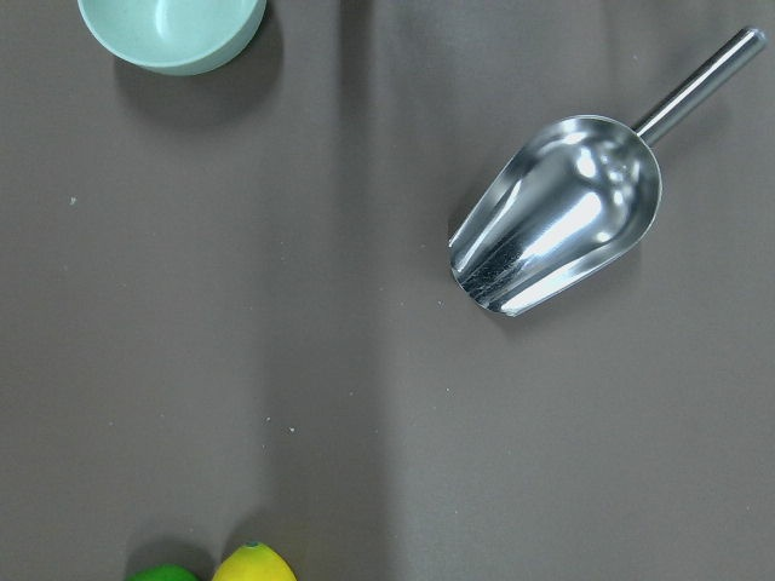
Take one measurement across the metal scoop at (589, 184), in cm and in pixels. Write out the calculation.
Actual size ≈ 24.0 cm
Edge pixels: (475, 299), (746, 28)
Size in the image = √((746 - 475)² + (299 - 28)²) = 383 px
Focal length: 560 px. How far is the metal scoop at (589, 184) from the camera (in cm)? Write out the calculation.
Distance from the camera = focal length × actual size / size in the image = 560 × 24.0 / 383 = 35.1 cm
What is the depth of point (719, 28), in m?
0.399
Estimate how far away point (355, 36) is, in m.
0.423
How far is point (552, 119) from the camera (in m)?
0.407
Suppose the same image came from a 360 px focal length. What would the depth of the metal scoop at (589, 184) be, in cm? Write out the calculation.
Distance from the camera = focal length × actual size / size in the image = 360 × 24.0 / 383 = 22.6 cm
